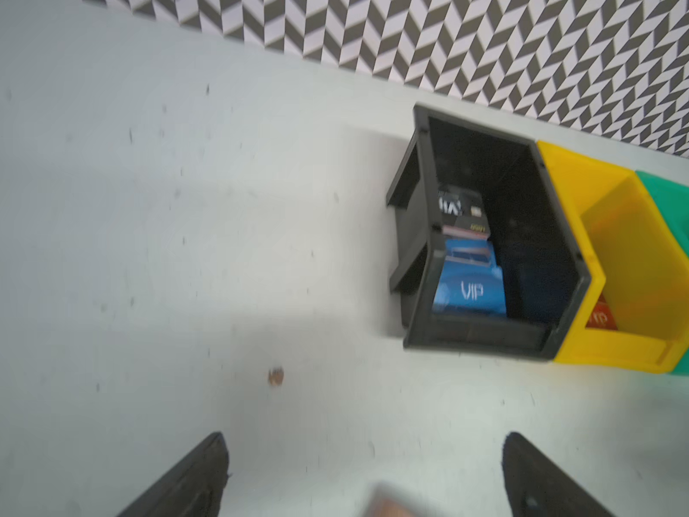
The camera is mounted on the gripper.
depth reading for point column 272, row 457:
6.6 inches
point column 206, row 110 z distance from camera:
12.3 inches
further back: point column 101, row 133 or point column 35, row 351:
Point column 101, row 133
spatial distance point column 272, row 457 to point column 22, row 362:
6.0 inches
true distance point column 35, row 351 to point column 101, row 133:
7.2 inches
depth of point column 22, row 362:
6.5 inches
